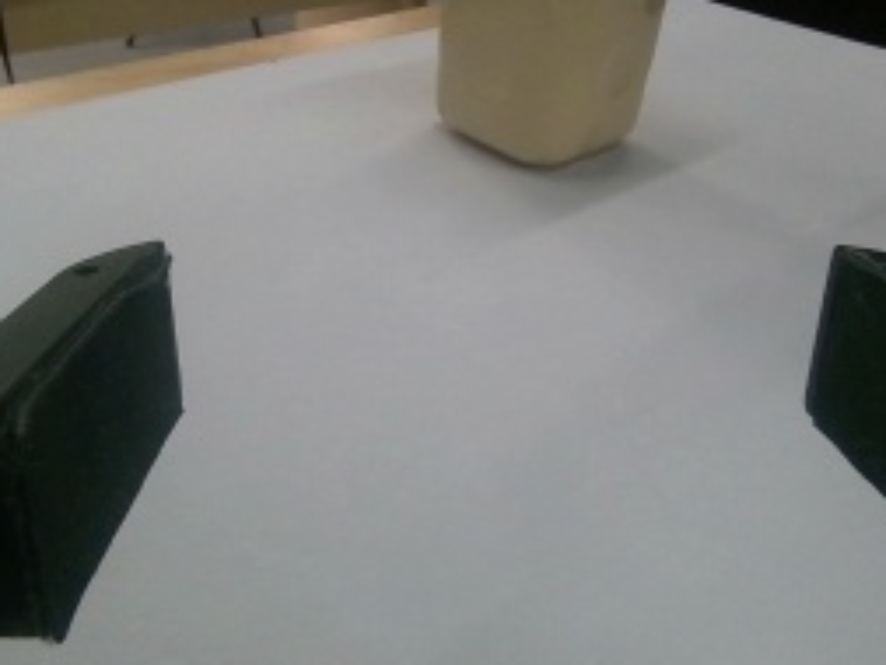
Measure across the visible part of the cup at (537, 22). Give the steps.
True size: about 9.9 cm
Edges: (442, 3), (655, 46)
Apparent size = sqrt((655 - 442)^2 + (46 - 3)^2) = 217 px
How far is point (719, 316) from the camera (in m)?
0.268
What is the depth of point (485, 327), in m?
0.256
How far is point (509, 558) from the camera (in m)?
0.184
